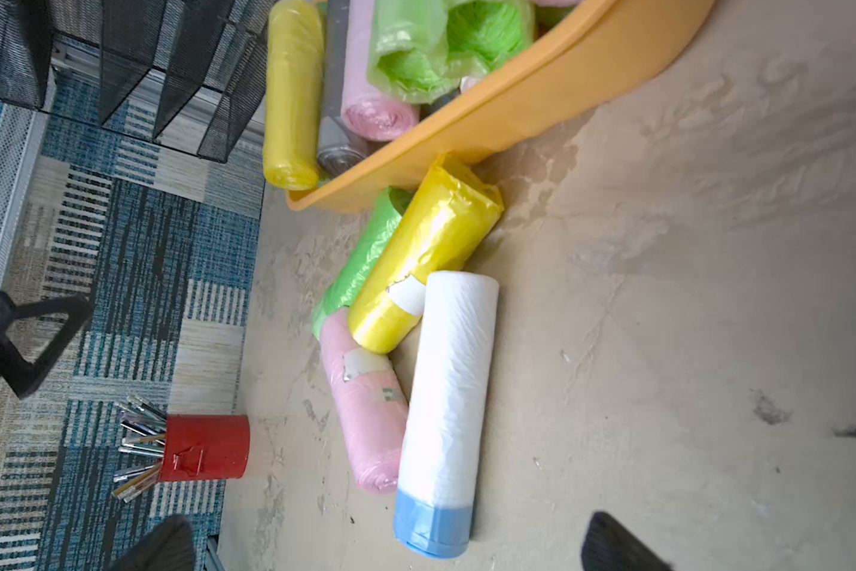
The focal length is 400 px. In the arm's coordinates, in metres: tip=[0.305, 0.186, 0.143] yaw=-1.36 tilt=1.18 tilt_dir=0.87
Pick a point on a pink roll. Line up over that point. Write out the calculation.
Pink roll: pixel (362, 377)
Going straight down, the gripper lands at: (656, 506)
Offset right in the picture ≈ -0.163 m
Offset up in the picture ≈ 0.069 m
Picture right, in the arm's axes = (cos(yaw), sin(yaw)) = (cos(-1.36), sin(-1.36)) = (0.209, -0.978)
Picture up, in the arm's axes = (-sin(yaw), cos(yaw)) = (0.978, 0.209)
Move = offset right × picture right + offset up × picture up = -0.163 × (0.209, -0.978) + 0.069 × (0.978, 0.209) = (0.033, 0.174) m
New position = tip + move = (0.305, 0.186) + (0.033, 0.174) = (0.338, 0.360) m
Length of the move = √(0.033² + 0.174²) = 0.177 m
Lined up before moving (within 0.02 m)? 0.177 ≥ 0.02, so no
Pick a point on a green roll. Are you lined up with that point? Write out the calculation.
Green roll: pixel (430, 31)
Going straight down, the gripper lands at: (656, 506)
Offset right in the picture ≈ -0.012 m
Offset up in the picture ≈ 0.191 m
Picture right, in the arm's axes = (cos(yaw), sin(yaw)) = (cos(-1.36), sin(-1.36)) = (0.209, -0.978)
Picture up, in the arm's axes = (-sin(yaw), cos(yaw)) = (0.978, 0.209)
Move = offset right × picture right + offset up × picture up = -0.012 × (0.209, -0.978) + 0.191 × (0.978, 0.209) = (0.184, 0.052) m
New position = tip + move = (0.305, 0.186) + (0.184, 0.052) = (0.489, 0.238) m
Length of the move = √(0.184² + 0.052²) = 0.191 m
Lined up (within 0.02 m)? 0.191 ≥ 0.02, so no
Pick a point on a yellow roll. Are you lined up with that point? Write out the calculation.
Yellow roll: pixel (294, 73)
Going straight down, the gripper lands at: (656, 506)
Offset right in the picture ≈ -0.146 m
Offset up in the picture ≈ 0.277 m
Picture right, in the arm's axes = (cos(yaw), sin(yaw)) = (cos(-1.36), sin(-1.36)) = (0.209, -0.978)
Picture up, in the arm's axes = (-sin(yaw), cos(yaw)) = (0.978, 0.209)
Move = offset right × picture right + offset up × picture up = -0.146 × (0.209, -0.978) + 0.277 × (0.978, 0.209) = (0.240, 0.201) m
New position = tip + move = (0.305, 0.186) + (0.240, 0.201) = (0.545, 0.387) m
Length of the move = √(0.240² + 0.201²) = 0.313 m
Lined up (within 0.02 m)? 0.313 ≥ 0.02, so no
